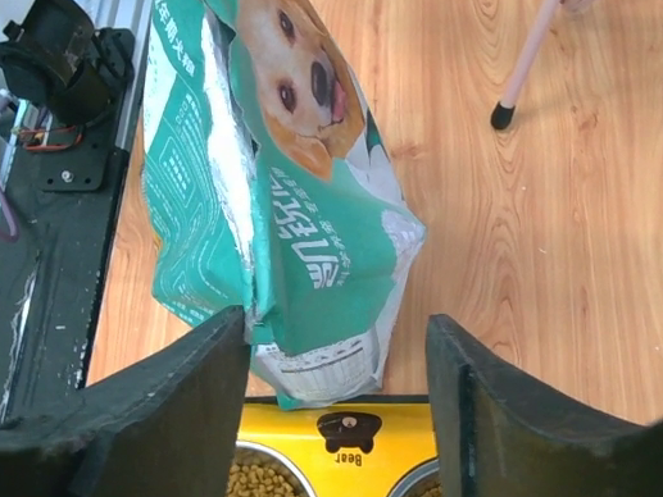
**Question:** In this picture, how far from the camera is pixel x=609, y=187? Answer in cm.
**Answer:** About 51 cm.

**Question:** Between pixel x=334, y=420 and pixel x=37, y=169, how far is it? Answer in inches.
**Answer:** Estimated: 16 in.

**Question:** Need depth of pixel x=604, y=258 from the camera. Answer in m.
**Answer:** It's about 0.48 m away.

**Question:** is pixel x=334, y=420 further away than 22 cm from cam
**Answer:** yes

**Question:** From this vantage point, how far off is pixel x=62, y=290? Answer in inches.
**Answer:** 21 in from the camera.

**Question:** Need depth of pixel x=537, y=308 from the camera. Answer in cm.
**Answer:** It's 48 cm away.

